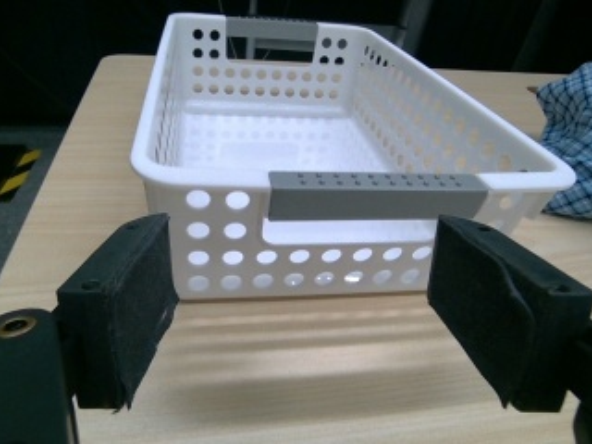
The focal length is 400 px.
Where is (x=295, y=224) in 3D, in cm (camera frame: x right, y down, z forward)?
(-0.1, 0.2, 23.7)

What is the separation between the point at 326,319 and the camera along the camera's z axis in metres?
0.186

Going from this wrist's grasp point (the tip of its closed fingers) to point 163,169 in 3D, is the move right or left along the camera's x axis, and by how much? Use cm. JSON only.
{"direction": "left", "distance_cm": 4.4}

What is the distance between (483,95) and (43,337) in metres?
0.544

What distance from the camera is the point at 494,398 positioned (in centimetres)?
16.6

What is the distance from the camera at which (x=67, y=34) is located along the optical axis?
137.4cm

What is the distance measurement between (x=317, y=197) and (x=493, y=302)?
0.219 feet

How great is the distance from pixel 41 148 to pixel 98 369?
1694 mm

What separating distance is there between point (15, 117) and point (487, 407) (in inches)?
73.50

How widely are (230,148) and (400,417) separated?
0.711 ft

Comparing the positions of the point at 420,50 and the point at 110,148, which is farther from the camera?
the point at 420,50

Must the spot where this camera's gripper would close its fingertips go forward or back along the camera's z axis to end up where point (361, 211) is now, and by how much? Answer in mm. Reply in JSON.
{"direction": "forward", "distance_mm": 29}

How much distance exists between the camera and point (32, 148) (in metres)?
1.436

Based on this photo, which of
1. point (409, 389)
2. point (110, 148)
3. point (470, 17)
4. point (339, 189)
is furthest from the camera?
point (470, 17)

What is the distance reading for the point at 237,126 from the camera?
33.8 cm

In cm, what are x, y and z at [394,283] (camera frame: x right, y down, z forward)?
(4.7, 2.9, 19.5)

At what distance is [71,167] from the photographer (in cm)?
26.0

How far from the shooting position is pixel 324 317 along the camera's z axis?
0.187m

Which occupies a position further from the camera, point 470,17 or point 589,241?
point 470,17

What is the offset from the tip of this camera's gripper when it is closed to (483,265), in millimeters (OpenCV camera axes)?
(37, 1, -30)

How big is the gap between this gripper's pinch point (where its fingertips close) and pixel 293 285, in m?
0.071

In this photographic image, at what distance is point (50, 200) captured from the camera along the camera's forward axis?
22.9cm

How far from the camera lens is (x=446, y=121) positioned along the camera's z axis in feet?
0.796

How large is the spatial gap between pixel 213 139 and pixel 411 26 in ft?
8.229

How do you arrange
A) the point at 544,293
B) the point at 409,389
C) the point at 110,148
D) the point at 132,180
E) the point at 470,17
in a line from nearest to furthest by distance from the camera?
the point at 544,293 < the point at 409,389 < the point at 132,180 < the point at 110,148 < the point at 470,17

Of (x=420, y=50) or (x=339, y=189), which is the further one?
(x=420, y=50)

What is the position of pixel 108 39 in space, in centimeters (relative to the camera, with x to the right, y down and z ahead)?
(-77.5, -75.2, 159.4)
